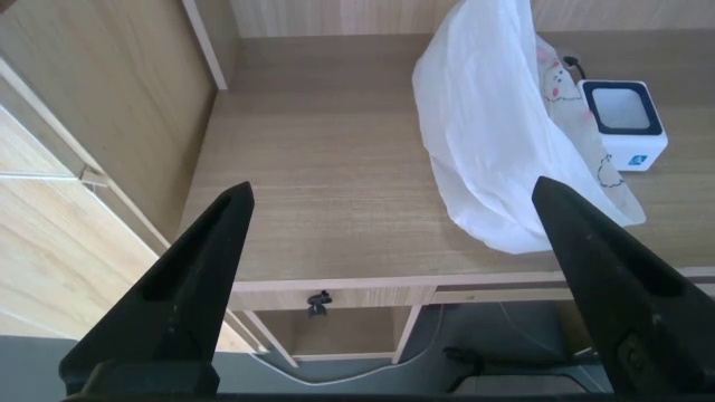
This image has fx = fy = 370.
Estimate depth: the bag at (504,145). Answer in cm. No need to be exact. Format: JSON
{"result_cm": 36}
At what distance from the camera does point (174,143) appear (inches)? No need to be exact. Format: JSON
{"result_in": 19}
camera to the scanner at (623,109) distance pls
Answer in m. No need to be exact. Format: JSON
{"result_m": 0.46}
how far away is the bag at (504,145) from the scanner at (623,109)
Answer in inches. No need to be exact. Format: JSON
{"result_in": 9}
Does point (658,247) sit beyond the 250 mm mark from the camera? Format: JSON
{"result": true}
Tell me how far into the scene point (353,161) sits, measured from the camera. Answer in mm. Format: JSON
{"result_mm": 486}
